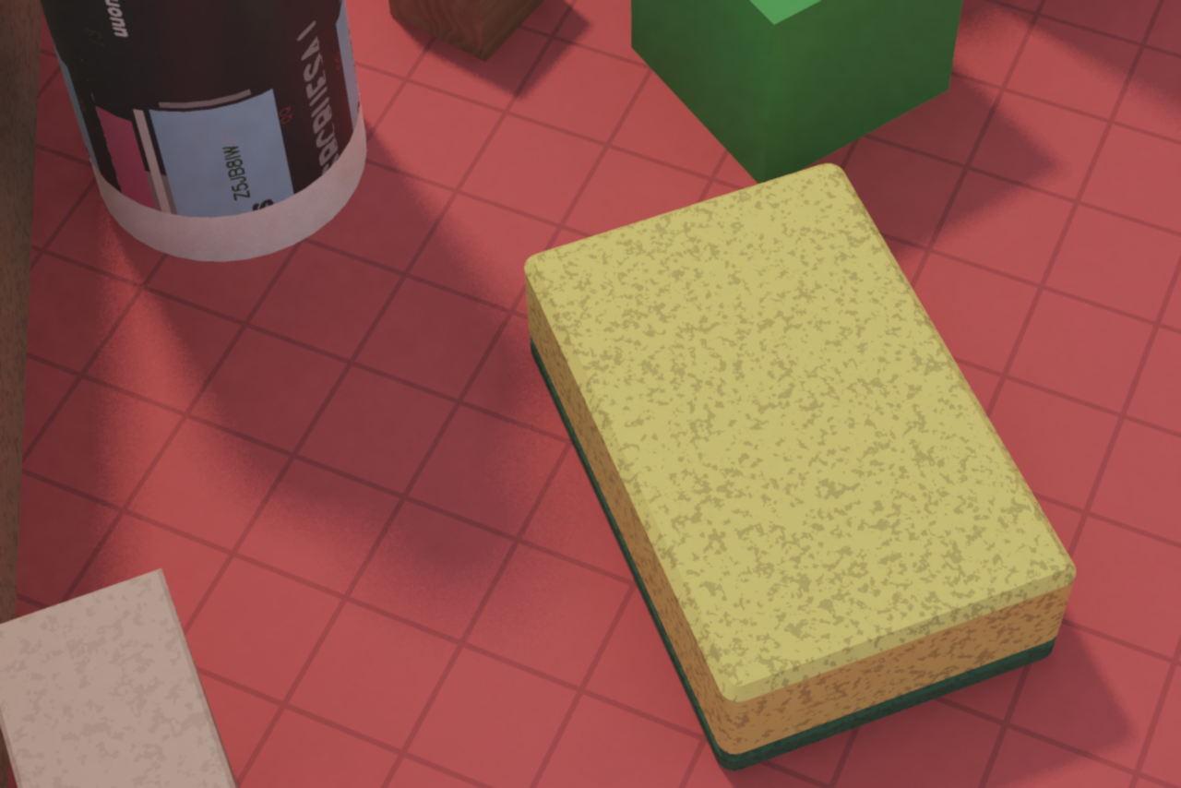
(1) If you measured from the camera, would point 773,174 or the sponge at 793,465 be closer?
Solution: sponge at 793,465
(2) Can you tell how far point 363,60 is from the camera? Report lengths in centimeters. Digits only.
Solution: 51.4
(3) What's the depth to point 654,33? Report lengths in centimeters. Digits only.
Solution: 49.9
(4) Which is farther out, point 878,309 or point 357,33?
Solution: point 357,33
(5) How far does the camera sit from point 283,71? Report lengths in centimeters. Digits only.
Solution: 44.4
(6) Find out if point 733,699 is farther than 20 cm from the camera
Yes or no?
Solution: Yes.
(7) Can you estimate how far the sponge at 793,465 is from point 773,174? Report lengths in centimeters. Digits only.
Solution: 9.6
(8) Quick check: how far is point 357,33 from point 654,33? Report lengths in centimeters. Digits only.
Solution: 7.0
